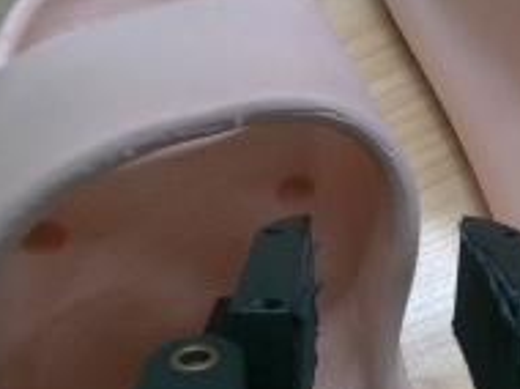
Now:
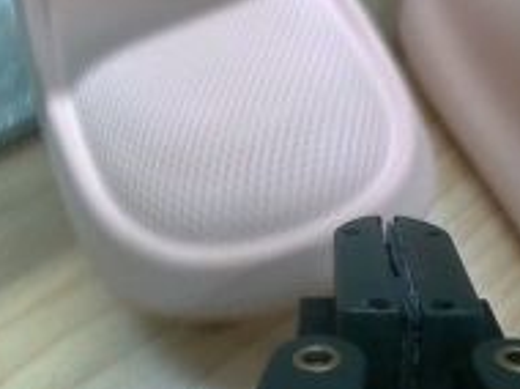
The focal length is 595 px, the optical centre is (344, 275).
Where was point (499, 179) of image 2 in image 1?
[430, 63]
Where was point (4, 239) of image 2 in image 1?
hidden
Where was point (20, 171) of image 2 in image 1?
hidden
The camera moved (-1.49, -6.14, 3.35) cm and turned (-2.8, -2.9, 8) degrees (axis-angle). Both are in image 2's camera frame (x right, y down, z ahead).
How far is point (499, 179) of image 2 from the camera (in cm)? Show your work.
In image 1: (430, 63)
Lens distortion: small
Corrected for the turn = (430, 63) rotated by (2.8, 2.9, -8) degrees = (430, 16)
Disparity in y = 16 - 179 = -163 px
Pixels from centre = 16 - 275 = -259 px
Depth = (focal length * move down - pixels from centre * move ahead) / disparity = (595 * (-6.14) - (-259) * 3.35) / (-163) = (-3653.3 - (-867.65)) / (-163) = -2785.65 / (-163) = 17.1 cm
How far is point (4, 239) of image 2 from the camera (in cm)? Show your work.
In image 1: hidden, so can't triangulate
Estimated depth ≈ 16.6 cm
